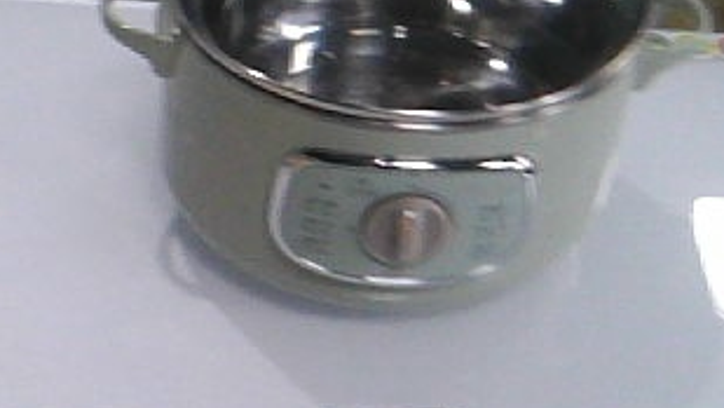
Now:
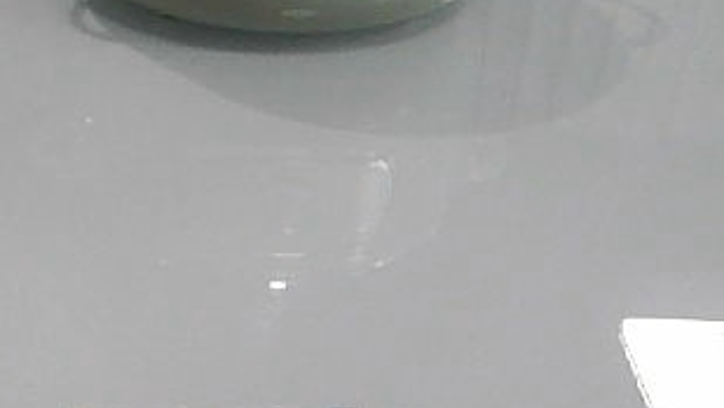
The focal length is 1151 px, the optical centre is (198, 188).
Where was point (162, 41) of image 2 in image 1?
[251, 299]
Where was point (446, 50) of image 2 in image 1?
[540, 322]
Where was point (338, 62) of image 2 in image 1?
[428, 341]
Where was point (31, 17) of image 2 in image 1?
[121, 256]
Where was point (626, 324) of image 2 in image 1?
out of view
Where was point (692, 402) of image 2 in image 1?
out of view
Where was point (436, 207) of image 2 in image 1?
out of view
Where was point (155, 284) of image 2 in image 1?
out of view
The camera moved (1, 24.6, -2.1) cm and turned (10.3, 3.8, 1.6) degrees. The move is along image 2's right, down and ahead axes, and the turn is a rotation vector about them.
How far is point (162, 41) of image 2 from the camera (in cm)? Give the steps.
Match in image 1: (251, 299)
Lens distortion: small
Without the rotation = (251, 299) rotated by (-10.3, -3.8, -1.6) degrees = (181, 513)
Parallax in y = 513 - 41 = 472 px
Pixels from centre = 513 - 188 = 325 px
Depth = (focal length * move down - pixels from centre * move ahead) / parallax = (1151 * 24.6 - 325 * (-2.1)) / 472 = (28314.6 - (-682.5)) / 472 = 28997.1 / 472 = 61.4 cm
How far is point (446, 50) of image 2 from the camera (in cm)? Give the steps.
Match in image 1: (540, 322)
Lens distortion: small
Without the rotation = (540, 322) rotated by (-10.3, -3.8, -1.6) degrees = (476, 525)
Parallax in y = 525 - 50 = 475 px
Pixels from centre = 525 - 188 = 337 px
Depth = (focal length * move down - pixels from centre * move ahead) / parallax = (1151 * 24.6 - 337 * (-2.1)) / 475 = (28314.6 - (-707.7)) / 475 = 29022.3 / 475 = 61.1 cm
